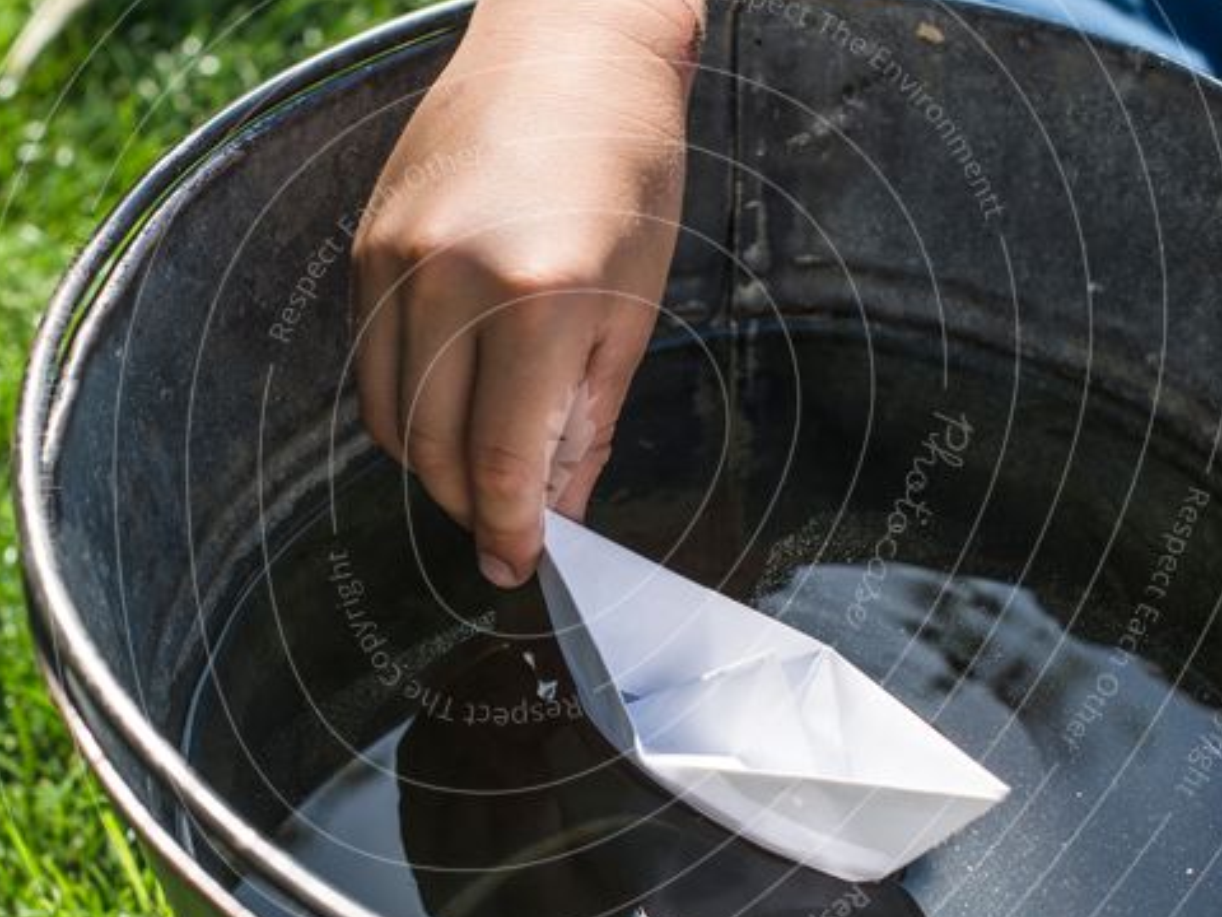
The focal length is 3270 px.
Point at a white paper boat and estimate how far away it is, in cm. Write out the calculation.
Location: (754, 717)
Edges: (540, 579), (943, 839)
Size in the image = sqrt((943 - 540)**2 + (839 - 579)**2) = 480 px
Real size ~ 9.5 cm
Depth = focal length * real size / size in the image = 3270 * 9.5 / 480 = 64.7 cm
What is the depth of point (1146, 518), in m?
0.726
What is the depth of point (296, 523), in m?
0.734
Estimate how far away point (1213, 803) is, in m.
0.660
